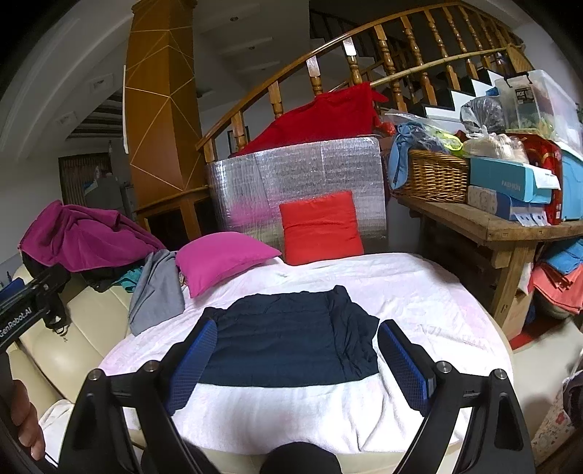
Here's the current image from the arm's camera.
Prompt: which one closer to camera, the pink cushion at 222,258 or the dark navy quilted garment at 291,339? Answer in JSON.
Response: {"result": "dark navy quilted garment"}

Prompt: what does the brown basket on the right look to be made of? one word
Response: Wicker

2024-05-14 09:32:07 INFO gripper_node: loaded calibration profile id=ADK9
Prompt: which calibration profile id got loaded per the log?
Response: The log shows profile id ADK9.

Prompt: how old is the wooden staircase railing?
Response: Can't tell its age from the photo.

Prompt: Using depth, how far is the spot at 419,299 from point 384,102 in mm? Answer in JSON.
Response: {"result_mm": 1269}

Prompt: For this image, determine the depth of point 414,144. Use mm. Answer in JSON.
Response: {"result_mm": 743}

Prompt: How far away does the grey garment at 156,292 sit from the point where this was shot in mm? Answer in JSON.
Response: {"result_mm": 827}

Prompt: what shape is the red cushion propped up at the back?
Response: It's roughly square.

